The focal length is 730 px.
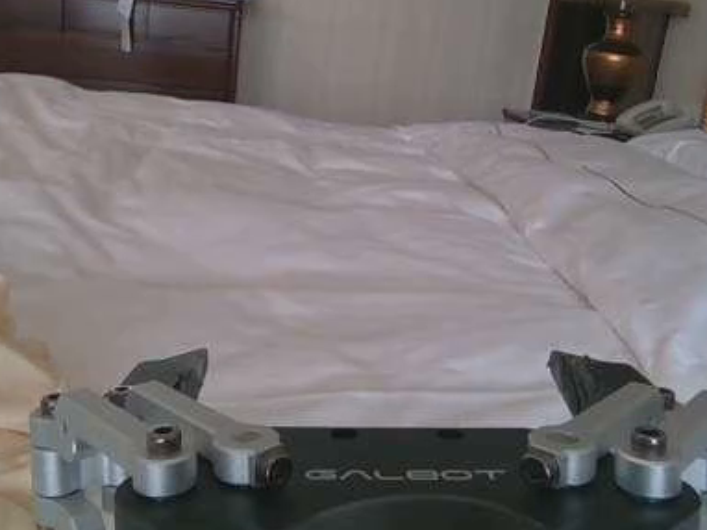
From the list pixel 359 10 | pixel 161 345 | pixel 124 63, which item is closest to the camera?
pixel 161 345

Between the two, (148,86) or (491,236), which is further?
(148,86)

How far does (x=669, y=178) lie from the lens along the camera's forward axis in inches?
45.12

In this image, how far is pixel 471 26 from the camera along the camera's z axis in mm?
3712

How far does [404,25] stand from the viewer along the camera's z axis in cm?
367.4

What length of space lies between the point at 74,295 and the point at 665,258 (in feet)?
1.89

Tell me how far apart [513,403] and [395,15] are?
134.24 inches

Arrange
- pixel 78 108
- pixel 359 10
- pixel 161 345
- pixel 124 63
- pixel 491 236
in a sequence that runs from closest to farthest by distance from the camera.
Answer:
pixel 161 345
pixel 491 236
pixel 78 108
pixel 124 63
pixel 359 10

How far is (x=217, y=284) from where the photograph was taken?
27.67 inches

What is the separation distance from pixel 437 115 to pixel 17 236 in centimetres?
331.1

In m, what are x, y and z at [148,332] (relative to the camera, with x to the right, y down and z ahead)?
(-0.166, 0.054, 0.593)

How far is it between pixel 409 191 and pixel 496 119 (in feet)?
9.80

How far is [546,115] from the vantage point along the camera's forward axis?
2.53m

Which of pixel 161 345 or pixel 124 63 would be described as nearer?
pixel 161 345

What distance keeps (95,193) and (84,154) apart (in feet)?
0.67

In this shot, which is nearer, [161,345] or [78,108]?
[161,345]

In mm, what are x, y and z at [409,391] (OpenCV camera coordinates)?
(41, 91, 538)

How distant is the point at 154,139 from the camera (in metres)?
1.28

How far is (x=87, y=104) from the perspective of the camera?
1.56 metres

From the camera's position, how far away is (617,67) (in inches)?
98.06

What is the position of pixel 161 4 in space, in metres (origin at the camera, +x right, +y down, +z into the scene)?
(-0.833, -1.131, 3.044)

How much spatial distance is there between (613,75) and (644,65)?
196mm

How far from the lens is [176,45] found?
122.51 inches
